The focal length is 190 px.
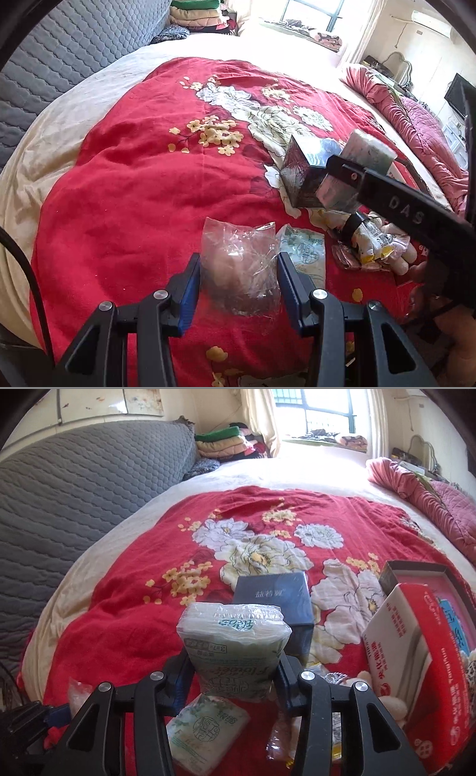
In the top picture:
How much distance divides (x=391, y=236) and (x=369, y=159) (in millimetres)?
149

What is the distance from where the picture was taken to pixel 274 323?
5.75 inches

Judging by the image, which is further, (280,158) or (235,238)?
(280,158)

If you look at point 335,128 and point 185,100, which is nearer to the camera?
point 185,100

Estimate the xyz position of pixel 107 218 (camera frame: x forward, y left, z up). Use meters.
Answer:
(0.162, 0.132, -0.022)

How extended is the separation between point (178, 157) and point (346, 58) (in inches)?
128.33

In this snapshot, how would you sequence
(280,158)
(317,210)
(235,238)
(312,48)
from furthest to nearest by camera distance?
(312,48), (280,158), (317,210), (235,238)

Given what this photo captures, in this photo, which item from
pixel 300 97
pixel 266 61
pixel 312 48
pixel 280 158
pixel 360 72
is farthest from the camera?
pixel 312 48

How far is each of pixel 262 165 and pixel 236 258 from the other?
208mm

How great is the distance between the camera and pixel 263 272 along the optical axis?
0.315 feet

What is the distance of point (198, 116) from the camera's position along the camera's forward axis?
0.316m

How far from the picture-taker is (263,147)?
0.302 metres

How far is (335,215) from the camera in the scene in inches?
8.73

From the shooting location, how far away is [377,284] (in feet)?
0.602

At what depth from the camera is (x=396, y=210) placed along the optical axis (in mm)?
70

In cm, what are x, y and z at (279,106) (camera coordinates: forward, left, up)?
(41.9, -9.7, 20.6)

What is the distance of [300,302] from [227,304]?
0.129ft

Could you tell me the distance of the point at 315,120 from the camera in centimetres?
42.5

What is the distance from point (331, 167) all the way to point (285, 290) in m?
0.111

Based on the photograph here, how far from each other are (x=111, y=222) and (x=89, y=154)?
13.9cm

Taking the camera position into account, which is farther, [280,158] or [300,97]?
[300,97]

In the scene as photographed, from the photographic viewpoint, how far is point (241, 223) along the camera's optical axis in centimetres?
21.0

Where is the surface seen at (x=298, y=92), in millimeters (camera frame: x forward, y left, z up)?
(530, -188, 322)
